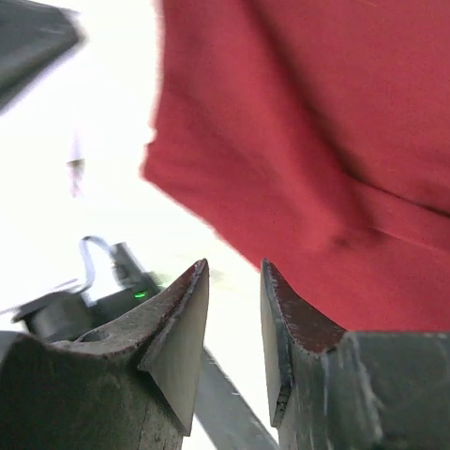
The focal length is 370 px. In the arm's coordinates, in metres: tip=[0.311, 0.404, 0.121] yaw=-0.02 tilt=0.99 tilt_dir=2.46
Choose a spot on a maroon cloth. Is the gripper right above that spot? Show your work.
Maroon cloth: pixel (352, 140)
Spot straight below the gripper: (355, 225)
Gap right in the image ≈ -0.015 m
Gap up in the image ≈ 0.043 m
Image right, in the arm's axes = (cos(yaw), sin(yaw)) = (cos(-0.02), sin(-0.02)) = (1.000, -0.020)
Image up, in the arm's axes = (-sin(yaw), cos(yaw)) = (0.020, 1.000)
Move = gap right × image right + gap up × image up = -0.015 × (1.000, -0.020) + 0.043 × (0.020, 1.000) = (-0.014, 0.043) m
New position = tip + move = (0.311, 0.404) + (-0.014, 0.043) = (0.297, 0.447) m
Distance to move = √((-0.014)² + 0.043²) = 0.045 m
Lined up (within 0.02 m)? 0.045 ≥ 0.02, so no
